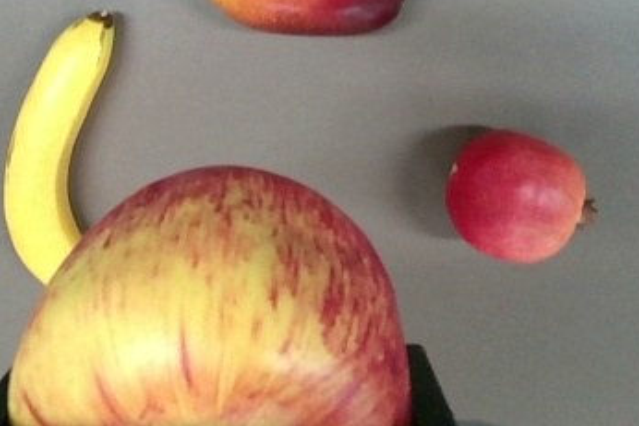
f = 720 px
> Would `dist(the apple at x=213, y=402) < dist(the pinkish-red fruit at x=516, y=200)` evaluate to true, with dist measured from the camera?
Yes
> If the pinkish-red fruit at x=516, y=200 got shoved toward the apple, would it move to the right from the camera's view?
No
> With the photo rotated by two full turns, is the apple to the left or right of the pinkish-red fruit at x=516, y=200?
Left
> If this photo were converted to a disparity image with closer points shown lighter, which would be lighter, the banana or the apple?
The apple
